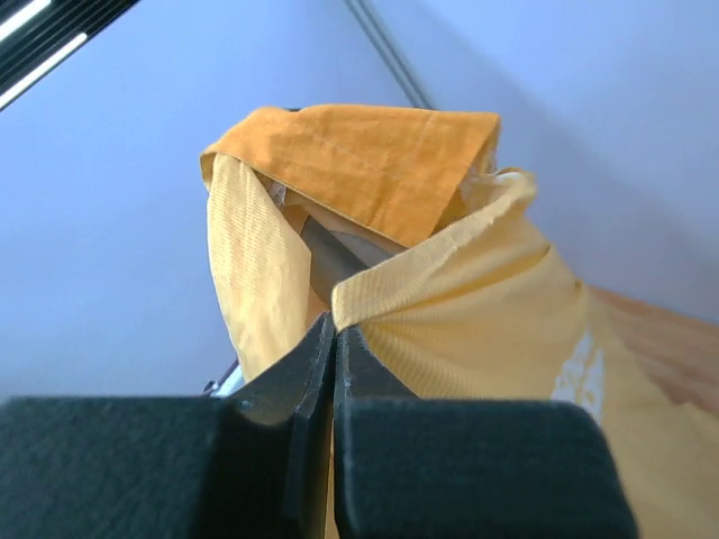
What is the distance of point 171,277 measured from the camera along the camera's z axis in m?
0.850

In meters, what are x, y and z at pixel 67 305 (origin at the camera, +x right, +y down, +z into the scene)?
(-0.536, 0.073, 0.804)

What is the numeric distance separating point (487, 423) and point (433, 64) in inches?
34.73

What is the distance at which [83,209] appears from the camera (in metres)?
0.777

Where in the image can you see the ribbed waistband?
(396,279)

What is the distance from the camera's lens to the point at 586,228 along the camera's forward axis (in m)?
0.798

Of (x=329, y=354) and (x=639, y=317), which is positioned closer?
(x=329, y=354)

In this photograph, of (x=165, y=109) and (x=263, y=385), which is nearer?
(x=263, y=385)

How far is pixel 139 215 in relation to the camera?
2.651 feet

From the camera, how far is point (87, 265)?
79.9 cm

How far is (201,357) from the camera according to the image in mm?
902

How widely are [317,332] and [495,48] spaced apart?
0.671 meters

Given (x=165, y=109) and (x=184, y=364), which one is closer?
(x=165, y=109)

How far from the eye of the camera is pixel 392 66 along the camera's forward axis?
0.873 metres

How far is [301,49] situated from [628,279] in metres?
0.749

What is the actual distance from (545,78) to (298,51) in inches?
17.97

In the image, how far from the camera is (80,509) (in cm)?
3.0

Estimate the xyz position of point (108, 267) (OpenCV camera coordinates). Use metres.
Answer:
(-0.464, 0.002, 0.811)
